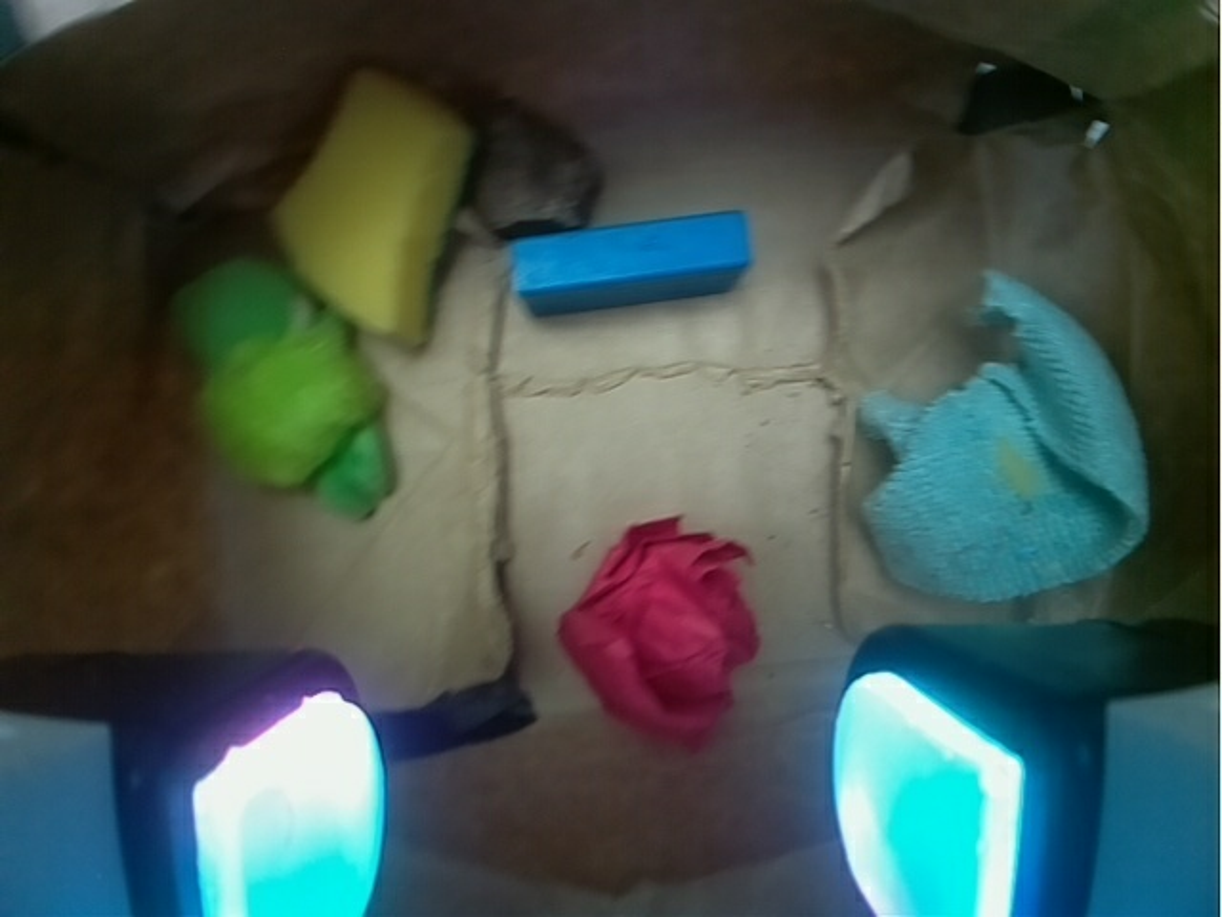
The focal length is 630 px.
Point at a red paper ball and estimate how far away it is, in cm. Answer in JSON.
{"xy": [663, 627], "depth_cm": 14.6}
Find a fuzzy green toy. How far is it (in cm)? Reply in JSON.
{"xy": [289, 388], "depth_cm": 15.8}
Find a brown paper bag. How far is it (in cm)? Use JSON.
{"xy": [955, 230], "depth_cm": 17.2}
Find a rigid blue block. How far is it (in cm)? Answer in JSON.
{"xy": [631, 260], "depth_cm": 15.6}
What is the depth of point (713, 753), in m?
0.18
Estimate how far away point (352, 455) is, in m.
0.17
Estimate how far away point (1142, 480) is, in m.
0.12
